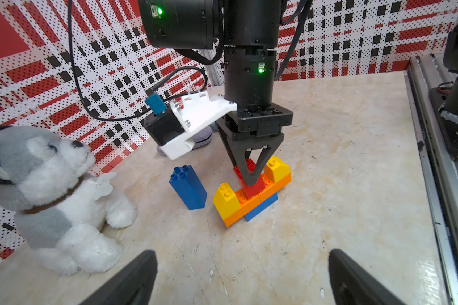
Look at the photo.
(1) Horizontal position check: is the tall blue lego brick at <185, 182> right or left of the plush husky in the image?
Solution: right
(2) Would moving the gripper ahead by 20 cm carry its fingertips past the plush husky? (Y/N)
Solution: Y
